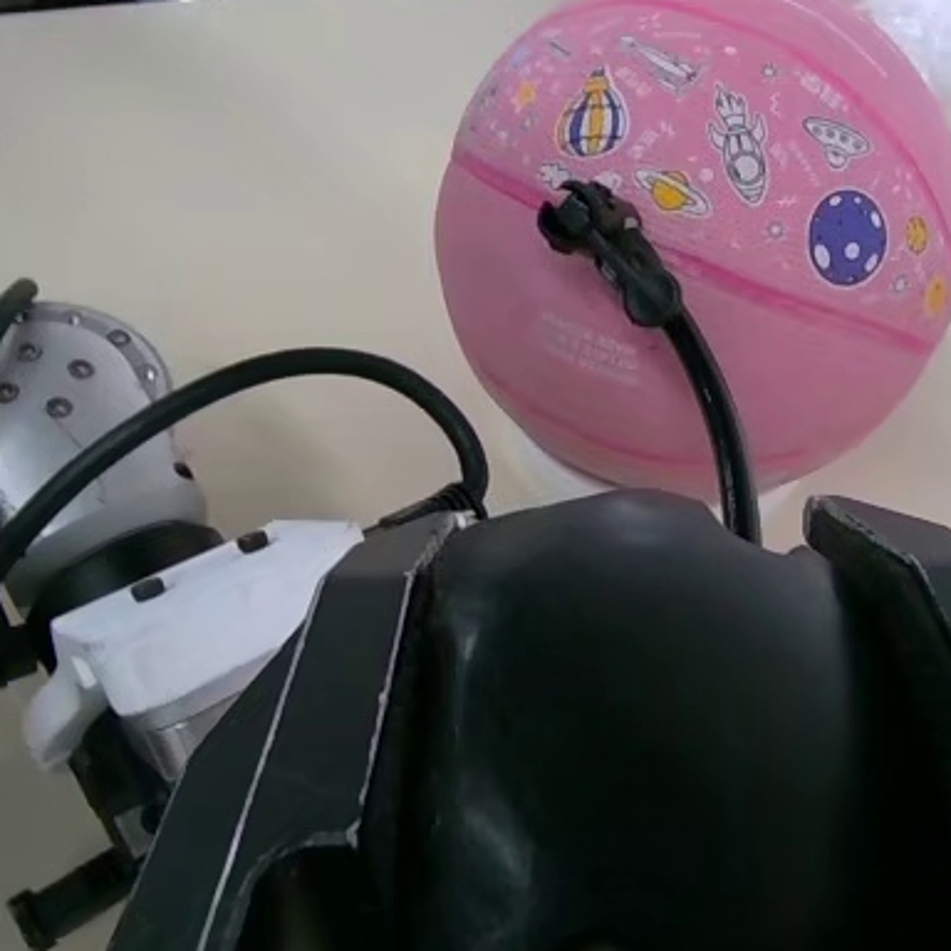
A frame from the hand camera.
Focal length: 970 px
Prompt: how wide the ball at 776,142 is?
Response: 15.6 cm

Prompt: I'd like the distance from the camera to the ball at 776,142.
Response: 24.9 cm

